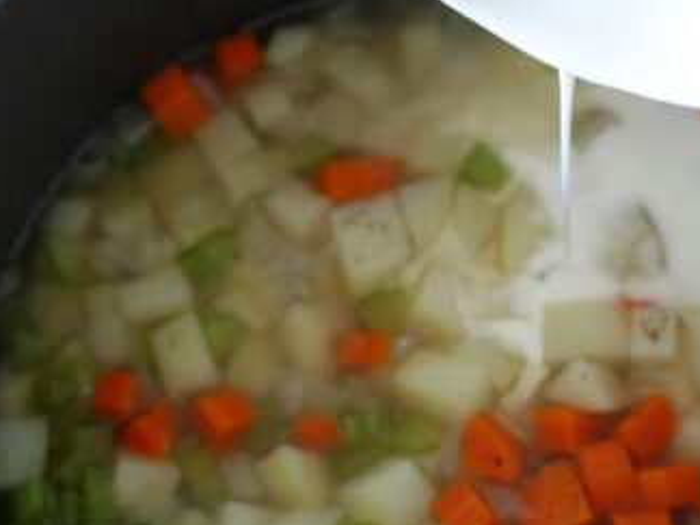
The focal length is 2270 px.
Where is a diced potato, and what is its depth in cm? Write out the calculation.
Pixel: (368, 240)
Edges: (366, 292), (372, 197)
Size in pixels = sqrt((372 - 366)**2 + (292 - 197)**2) = 95 px
Physical size ~ 2.1 cm
Depth = focal length * physical size / size in pixels = 2270 * 2.1 / 95 = 50.2 cm
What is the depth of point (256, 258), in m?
0.511
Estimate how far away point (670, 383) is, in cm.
48.8
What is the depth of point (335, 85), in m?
0.534
